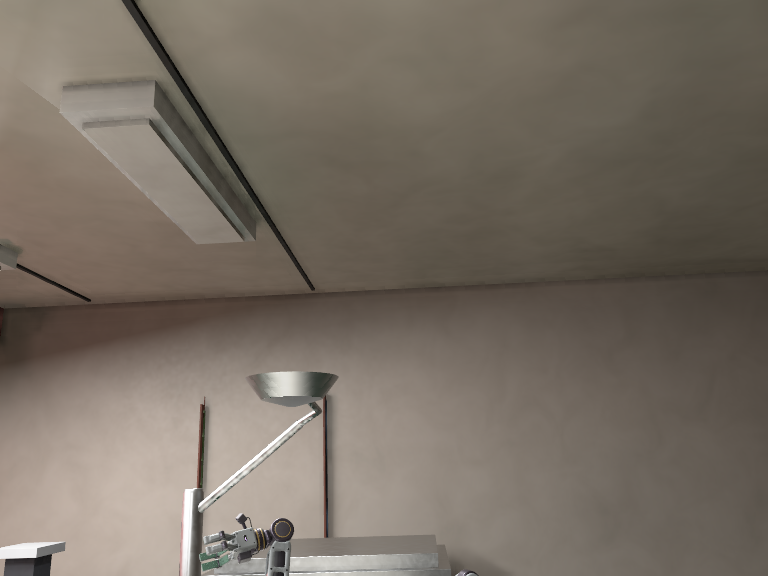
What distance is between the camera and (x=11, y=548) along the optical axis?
411.1cm

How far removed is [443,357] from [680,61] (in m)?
3.348

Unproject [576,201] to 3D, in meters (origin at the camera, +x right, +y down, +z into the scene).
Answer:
(1.170, -0.526, 3.846)

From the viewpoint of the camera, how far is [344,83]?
257.7 cm

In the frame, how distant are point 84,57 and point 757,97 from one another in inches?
110.05

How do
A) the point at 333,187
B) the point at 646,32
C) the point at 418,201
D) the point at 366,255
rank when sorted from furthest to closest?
1. the point at 366,255
2. the point at 418,201
3. the point at 333,187
4. the point at 646,32

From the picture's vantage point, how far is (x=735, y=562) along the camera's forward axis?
4.870 metres

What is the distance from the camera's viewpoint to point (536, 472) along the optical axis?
16.848 feet

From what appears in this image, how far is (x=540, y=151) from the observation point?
10.516 ft

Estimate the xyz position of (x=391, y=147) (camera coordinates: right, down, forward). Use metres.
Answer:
(0.037, -0.691, 3.111)

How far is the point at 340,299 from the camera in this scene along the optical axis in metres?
5.627

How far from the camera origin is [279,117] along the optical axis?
2.809 metres

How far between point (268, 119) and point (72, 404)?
12.827ft

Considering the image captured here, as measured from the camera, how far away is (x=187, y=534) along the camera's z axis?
2.977 metres

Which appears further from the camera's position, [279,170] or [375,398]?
[375,398]

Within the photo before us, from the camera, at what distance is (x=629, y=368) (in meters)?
5.310

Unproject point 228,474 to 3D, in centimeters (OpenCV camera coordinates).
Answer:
(-129.8, 155.7, 528.2)

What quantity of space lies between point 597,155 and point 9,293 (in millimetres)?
4793

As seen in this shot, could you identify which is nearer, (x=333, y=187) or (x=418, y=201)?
(x=333, y=187)

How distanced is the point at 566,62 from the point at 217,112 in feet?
4.829

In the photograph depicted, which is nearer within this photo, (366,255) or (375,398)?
(366,255)

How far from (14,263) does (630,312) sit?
4.794 meters

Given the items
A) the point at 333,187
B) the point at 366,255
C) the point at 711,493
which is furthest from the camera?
the point at 711,493
